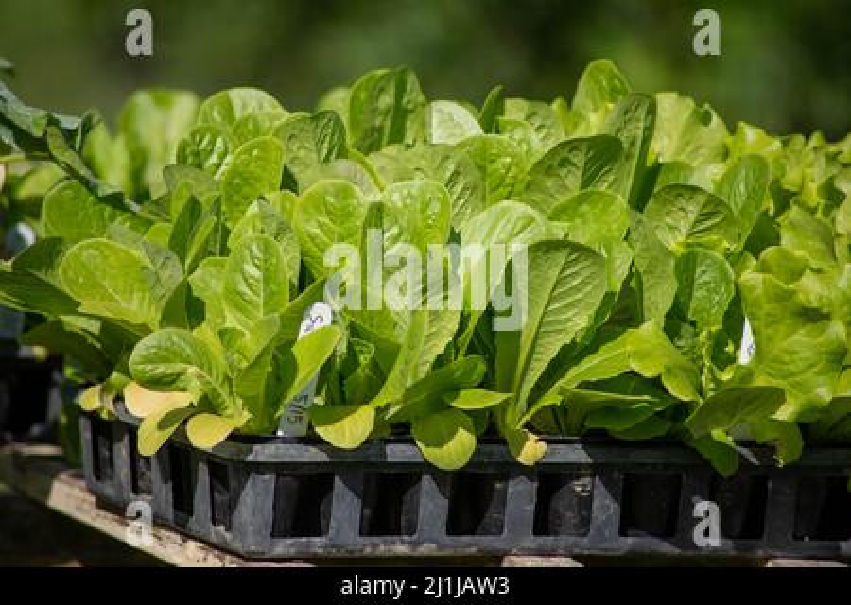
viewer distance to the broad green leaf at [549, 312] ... 42.5 inches
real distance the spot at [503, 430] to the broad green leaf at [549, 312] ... 2.5 inches
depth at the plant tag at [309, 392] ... 42.1 inches
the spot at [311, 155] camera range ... 46.5 inches
